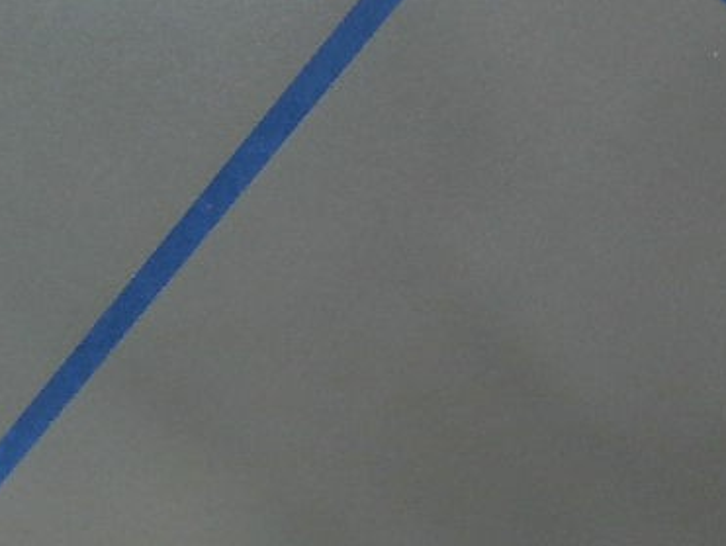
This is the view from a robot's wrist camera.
Could you estimate how far the point at (x=574, y=114) is from the camera?
(A) 0.27 metres
(B) 0.42 metres
=> A
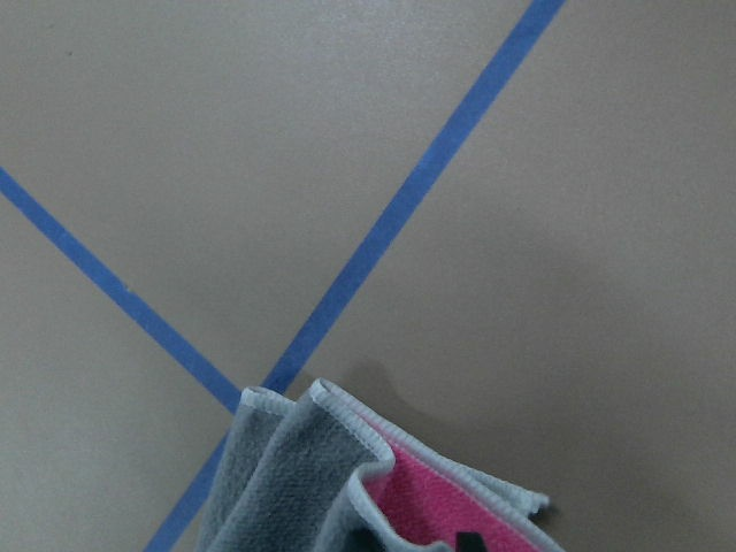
Could you estimate how far the point at (x=576, y=487) is from the camera?
(A) 0.28 metres
(B) 0.45 metres
(C) 0.18 metres
=> C
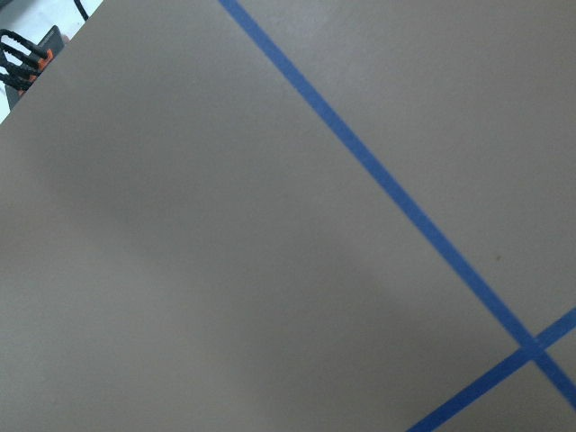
Could you estimate how far the point at (x=385, y=364) is from the camera?
(A) 0.29 metres
(B) 0.20 metres
(C) 0.44 metres
=> A
